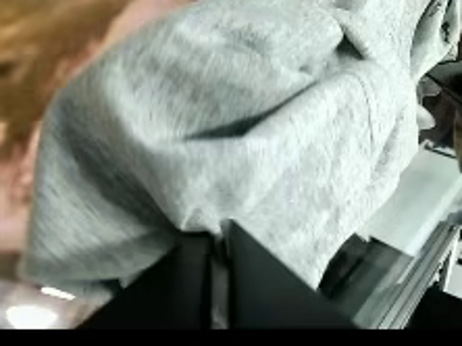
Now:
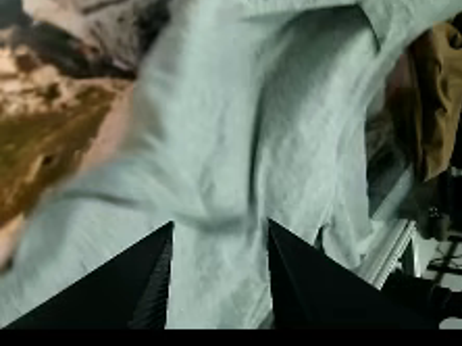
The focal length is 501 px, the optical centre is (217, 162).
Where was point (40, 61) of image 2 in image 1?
out of view
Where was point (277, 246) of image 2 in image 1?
on the gripper
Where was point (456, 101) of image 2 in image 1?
out of view
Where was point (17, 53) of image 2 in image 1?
out of view
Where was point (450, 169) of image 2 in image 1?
out of view
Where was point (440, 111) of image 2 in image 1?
out of view
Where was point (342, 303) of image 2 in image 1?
on the gripper
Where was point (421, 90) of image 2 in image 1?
out of view
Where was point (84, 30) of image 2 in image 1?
out of view
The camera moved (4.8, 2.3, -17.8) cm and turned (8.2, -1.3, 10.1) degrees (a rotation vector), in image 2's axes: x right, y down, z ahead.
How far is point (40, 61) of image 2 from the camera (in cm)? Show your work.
Match in image 1: out of view, so can't triangulate
Depth ≈ 33.4 cm
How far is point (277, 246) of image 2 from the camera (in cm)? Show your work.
Match in image 1: it moves with the camera, so can't triangulate
Depth ≈ 14.6 cm
